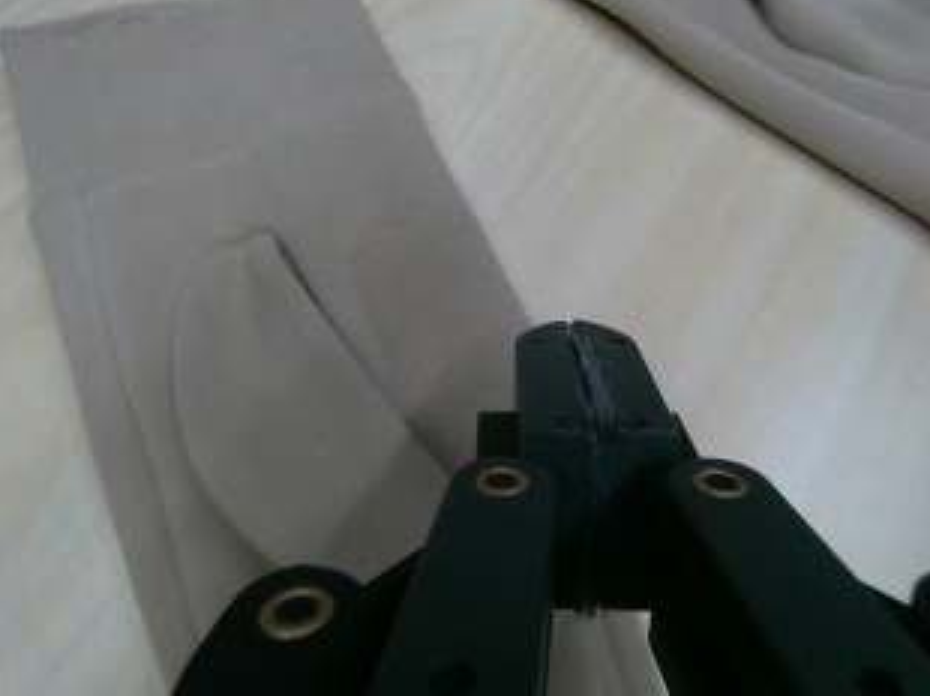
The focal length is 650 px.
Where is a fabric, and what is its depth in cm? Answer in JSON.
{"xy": [289, 310], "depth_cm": 13.3}
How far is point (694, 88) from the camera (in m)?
0.186
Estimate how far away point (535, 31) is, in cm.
19.0
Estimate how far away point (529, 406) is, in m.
0.084
